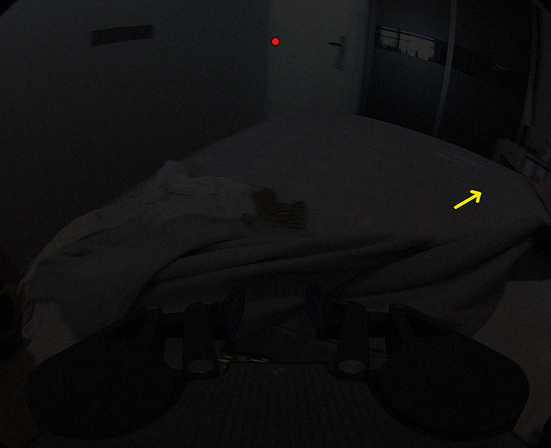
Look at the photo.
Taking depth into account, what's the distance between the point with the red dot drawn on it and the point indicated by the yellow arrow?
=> 235.2 cm
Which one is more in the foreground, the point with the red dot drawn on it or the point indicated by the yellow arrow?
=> The point indicated by the yellow arrow
